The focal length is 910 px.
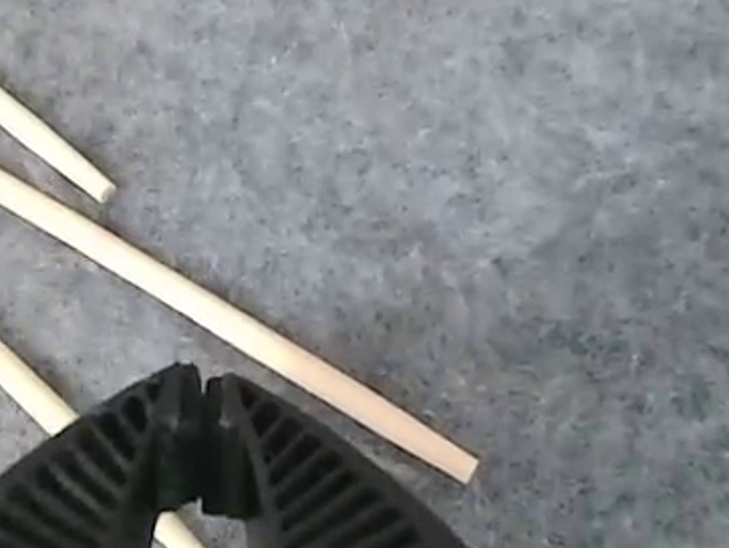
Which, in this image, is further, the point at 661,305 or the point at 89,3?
the point at 89,3

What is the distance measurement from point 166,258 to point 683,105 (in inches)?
3.68

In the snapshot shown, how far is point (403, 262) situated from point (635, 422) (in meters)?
0.045

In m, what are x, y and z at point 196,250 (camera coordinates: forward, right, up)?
(0.160, -0.030, 0.004)

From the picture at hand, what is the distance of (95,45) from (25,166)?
2.7 centimetres

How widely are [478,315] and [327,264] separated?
27mm

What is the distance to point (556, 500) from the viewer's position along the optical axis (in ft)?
0.483

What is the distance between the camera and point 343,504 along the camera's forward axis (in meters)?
0.103

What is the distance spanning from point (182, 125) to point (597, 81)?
2.94 inches

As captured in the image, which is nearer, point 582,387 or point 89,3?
point 582,387

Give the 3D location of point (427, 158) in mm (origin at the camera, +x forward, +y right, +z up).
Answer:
(162, 11, 21)

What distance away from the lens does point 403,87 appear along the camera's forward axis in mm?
165

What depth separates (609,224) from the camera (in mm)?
157

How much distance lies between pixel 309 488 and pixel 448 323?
55 mm

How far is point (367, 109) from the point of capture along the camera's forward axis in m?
0.164

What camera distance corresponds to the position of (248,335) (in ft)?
0.503

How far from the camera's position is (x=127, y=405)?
11.8 cm

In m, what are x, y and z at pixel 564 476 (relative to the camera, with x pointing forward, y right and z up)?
(0.148, 0.031, -0.032)

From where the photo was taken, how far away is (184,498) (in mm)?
119

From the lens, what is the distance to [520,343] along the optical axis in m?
0.153
